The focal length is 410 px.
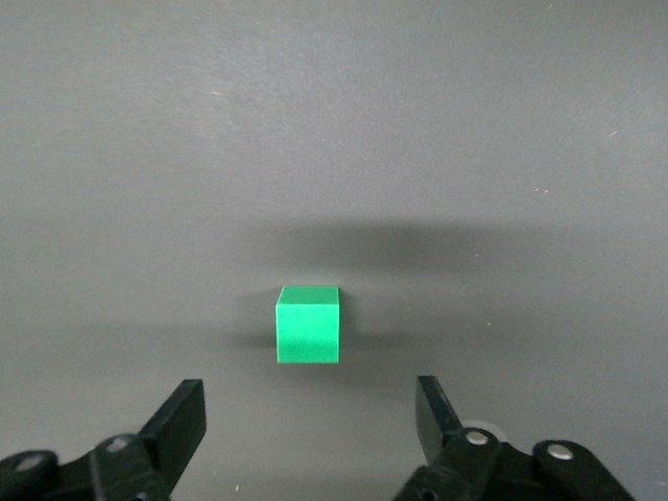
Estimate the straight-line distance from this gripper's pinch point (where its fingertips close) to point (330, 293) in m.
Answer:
0.08

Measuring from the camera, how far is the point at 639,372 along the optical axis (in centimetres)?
26.6

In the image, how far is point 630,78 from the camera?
227mm

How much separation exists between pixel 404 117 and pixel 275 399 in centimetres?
19.4

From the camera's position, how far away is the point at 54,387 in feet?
0.86

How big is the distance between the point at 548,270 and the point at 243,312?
19.2 cm

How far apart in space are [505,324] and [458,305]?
34 millimetres

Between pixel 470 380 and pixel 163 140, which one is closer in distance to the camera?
pixel 163 140

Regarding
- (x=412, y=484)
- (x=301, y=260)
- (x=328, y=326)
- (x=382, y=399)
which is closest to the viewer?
(x=412, y=484)

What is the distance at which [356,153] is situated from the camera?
234 mm

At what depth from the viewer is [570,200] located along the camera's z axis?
0.24m

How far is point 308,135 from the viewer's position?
0.23 m

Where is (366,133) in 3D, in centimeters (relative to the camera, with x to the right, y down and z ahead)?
(1.7, -7.0, 23.2)

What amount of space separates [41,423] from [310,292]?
20.5 cm

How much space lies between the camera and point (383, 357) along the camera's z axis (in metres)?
0.26

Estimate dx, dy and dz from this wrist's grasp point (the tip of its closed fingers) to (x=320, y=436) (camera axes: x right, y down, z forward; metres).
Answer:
(-0.001, 0.061, 0.108)

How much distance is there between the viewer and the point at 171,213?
24.0 centimetres

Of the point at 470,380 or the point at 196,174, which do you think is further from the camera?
the point at 470,380

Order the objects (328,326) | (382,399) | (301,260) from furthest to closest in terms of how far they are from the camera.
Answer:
(382,399) > (301,260) > (328,326)

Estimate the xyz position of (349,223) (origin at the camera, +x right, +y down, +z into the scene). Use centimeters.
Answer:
(0.7, -1.9, 24.3)

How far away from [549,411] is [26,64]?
0.38 metres

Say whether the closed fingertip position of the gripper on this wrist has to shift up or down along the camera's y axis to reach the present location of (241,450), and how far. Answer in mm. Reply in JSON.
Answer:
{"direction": "down", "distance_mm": 71}

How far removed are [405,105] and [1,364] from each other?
0.30 meters

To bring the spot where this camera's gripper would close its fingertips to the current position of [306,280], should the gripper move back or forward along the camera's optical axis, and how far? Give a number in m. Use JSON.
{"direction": "forward", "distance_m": 0.086}

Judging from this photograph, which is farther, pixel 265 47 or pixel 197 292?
pixel 197 292

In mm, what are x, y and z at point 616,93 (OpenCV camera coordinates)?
(159, -92, 229)

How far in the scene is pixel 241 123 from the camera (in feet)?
0.75
